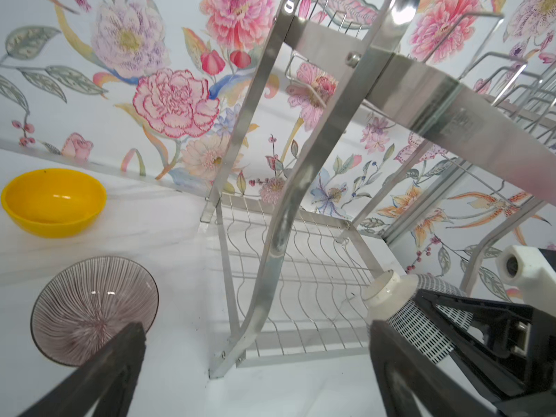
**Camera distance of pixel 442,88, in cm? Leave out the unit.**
13.8

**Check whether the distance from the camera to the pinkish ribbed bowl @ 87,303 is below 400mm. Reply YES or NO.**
YES

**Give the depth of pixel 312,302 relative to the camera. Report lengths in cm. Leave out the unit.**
46.9

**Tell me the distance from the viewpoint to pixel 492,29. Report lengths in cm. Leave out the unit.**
51.4

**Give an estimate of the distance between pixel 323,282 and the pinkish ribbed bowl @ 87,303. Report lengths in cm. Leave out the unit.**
41.6

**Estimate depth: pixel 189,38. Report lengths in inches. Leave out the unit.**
15.3

